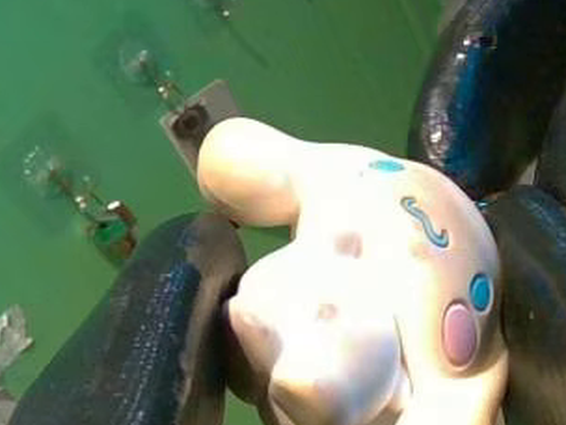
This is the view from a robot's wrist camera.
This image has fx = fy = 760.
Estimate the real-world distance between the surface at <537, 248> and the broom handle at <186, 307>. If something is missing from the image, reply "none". none
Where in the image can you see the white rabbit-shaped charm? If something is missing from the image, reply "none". <363, 302>
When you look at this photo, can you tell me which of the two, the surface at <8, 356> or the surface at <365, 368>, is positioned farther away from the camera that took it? The surface at <8, 356>
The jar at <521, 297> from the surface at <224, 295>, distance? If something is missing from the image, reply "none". none
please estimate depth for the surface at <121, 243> 48.4 cm
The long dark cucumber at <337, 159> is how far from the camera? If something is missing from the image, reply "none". none
